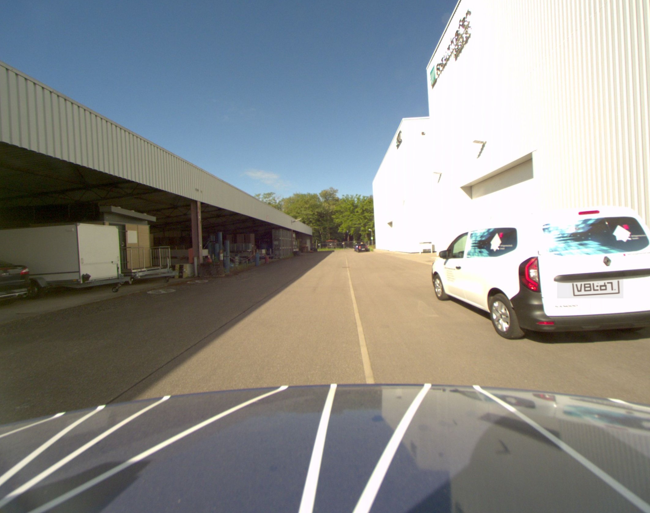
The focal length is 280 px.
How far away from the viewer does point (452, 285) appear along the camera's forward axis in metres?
5.60

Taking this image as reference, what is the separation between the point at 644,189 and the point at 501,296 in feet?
19.1

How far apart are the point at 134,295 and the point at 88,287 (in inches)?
50.9

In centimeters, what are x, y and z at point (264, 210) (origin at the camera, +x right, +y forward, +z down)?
(-555, 2595, -426)

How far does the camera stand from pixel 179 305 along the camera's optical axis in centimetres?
829

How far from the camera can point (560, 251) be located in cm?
326

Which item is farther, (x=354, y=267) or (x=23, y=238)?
(x=354, y=267)

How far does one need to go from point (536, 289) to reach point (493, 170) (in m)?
11.3

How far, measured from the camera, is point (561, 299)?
10.6 feet

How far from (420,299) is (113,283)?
34.1ft

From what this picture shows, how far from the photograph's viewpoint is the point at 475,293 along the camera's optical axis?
4.63m

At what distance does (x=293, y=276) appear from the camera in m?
14.7

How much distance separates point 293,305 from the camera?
25.6 feet

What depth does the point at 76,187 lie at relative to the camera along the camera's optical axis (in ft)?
48.5

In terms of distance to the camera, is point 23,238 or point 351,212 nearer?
point 23,238

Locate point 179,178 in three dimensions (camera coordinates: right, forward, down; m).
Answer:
(-6.47, 12.59, -3.51)

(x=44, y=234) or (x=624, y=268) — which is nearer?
(x=624, y=268)

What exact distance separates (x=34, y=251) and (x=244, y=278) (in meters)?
7.35

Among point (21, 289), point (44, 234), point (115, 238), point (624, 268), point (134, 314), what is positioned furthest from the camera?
point (115, 238)

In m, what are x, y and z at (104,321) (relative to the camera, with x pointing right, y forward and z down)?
(-5.05, 6.67, 1.49)

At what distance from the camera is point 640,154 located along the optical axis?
613cm

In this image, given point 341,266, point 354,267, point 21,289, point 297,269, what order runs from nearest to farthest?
point 21,289 → point 297,269 → point 354,267 → point 341,266

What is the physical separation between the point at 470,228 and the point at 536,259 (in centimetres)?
1422
